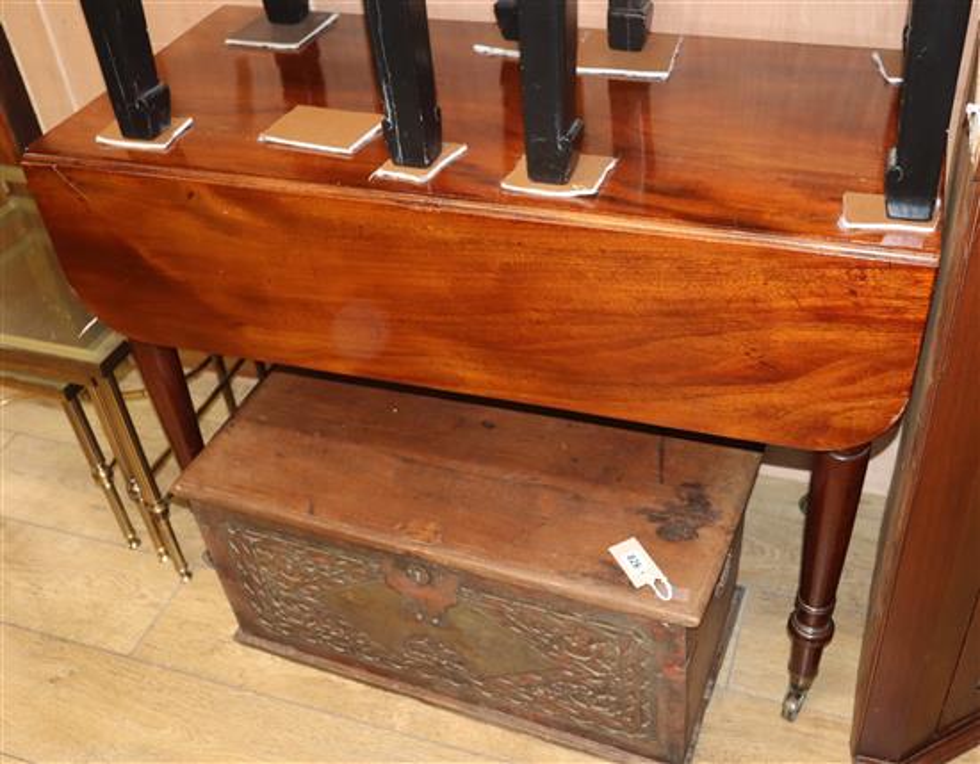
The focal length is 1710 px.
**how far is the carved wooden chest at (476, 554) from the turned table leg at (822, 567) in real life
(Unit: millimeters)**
415 millimeters

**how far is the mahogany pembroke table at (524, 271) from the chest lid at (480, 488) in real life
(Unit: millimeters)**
365 millimeters

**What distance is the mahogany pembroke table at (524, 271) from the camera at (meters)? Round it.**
1.83 meters

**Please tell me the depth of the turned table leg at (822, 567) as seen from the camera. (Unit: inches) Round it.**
81 inches

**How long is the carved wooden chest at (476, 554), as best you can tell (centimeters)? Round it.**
70 centimeters

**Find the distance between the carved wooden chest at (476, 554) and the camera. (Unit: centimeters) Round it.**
201 centimeters

